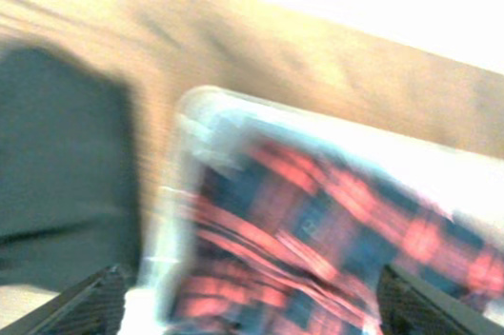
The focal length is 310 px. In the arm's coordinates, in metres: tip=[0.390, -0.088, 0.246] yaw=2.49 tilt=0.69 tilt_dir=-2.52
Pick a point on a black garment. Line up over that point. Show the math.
Black garment: at (39, 220)
Where the gripper would land: (195, 251)
Error right in the image ≈ -0.153 m
Error up in the image ≈ 0.026 m
Image right, in the arm's axes = (cos(yaw), sin(yaw)) = (cos(2.49), sin(2.49)) = (-0.795, 0.606)
Image up, in the arm's axes = (-sin(yaw), cos(yaw)) = (-0.606, -0.795)
Move = error right * image right + error up * image up = -0.153 * (-0.795, 0.606) + 0.026 * (-0.606, -0.795) = (0.106, -0.113) m
Target = tip + move = (0.390, -0.088) + (0.106, -0.113) = (0.496, -0.201) m
Distance to move = sqrt(0.106^2 + (-0.113)^2) = 0.155 m
Already lined up (within 0.02 m)? 0.155 >= 0.02, so no
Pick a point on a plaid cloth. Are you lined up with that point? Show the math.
Plaid cloth: at (297, 190)
Where the gripper would land: (195, 251)
Error right in the image ≈ 0.086 m
Error up in the image ≈ 0.052 m
Image right, in the arm's axes = (cos(yaw), sin(yaw)) = (cos(2.49), sin(2.49)) = (-0.795, 0.606)
Image up, in the arm's axes = (-sin(yaw), cos(yaw)) = (-0.606, -0.795)
Move = error right * image right + error up * image up = 0.086 * (-0.795, 0.606) + 0.052 * (-0.606, -0.795) = (-0.100, 0.011) m
Target = tip + move = (0.390, -0.088) + (-0.100, 0.011) = (0.290, -0.077) m
Distance to move = sqrt((-0.100)^2 + 0.011^2) = 0.101 m
Lined up (within 0.02 m)? 0.101 >= 0.02, so no
